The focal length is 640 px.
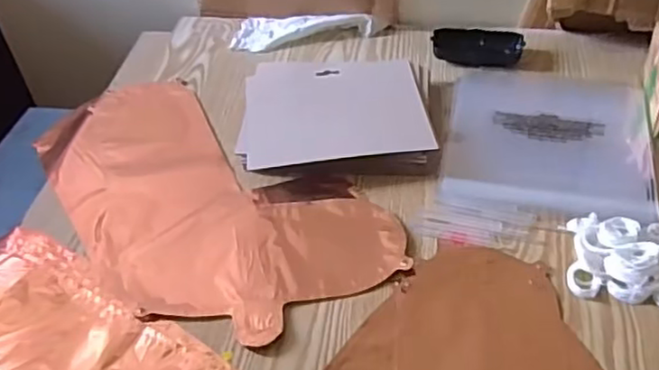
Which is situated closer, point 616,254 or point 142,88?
point 616,254

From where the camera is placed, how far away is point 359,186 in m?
0.663

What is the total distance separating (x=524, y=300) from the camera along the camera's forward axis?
539 mm

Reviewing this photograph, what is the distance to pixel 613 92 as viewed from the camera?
76.3 cm

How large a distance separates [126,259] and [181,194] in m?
0.096

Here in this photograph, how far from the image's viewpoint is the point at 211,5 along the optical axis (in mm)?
928

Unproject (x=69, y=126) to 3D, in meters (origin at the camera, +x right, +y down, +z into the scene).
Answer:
(-0.325, -0.073, 0.802)

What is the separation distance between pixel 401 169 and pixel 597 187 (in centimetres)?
19.4

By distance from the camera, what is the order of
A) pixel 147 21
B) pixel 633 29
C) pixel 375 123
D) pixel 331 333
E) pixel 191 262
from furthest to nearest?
pixel 147 21 > pixel 633 29 > pixel 375 123 > pixel 191 262 > pixel 331 333

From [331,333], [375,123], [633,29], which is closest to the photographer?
[331,333]

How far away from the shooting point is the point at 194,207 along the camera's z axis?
0.658m

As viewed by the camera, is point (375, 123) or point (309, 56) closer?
point (375, 123)

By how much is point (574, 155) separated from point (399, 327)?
0.282 meters

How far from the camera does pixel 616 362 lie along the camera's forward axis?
498mm

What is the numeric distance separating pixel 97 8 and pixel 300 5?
1.668 ft

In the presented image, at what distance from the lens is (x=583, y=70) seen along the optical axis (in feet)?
2.597

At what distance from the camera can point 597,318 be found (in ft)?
1.733

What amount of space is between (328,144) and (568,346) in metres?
0.311

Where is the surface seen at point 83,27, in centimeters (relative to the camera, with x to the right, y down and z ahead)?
(-45.9, -29.4, 120.1)

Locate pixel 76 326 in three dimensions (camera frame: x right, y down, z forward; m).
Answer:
(-0.215, 0.120, 0.547)

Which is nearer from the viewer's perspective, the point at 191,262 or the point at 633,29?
the point at 191,262

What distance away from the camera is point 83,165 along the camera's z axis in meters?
0.714

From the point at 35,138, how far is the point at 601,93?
0.682m
